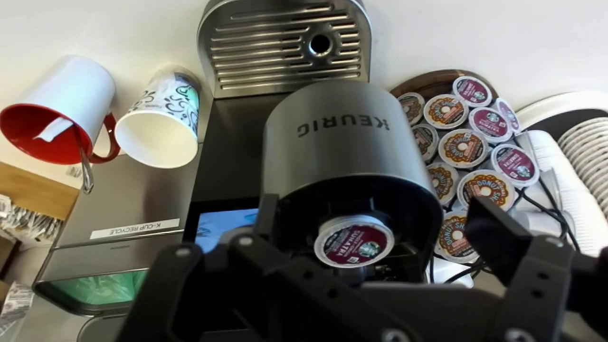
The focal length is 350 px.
d(the coffee pod at column 354, row 241, the chamber at column 408, row 204) = 4 centimeters
the chamber at column 408, row 204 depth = 21 centimeters
range to point column 279, row 106 = 25 centimeters
the coffee pod at column 354, row 241 camera distance = 22 centimeters
Euclidean point column 516, row 288–point column 236, row 89 = 39 centimeters
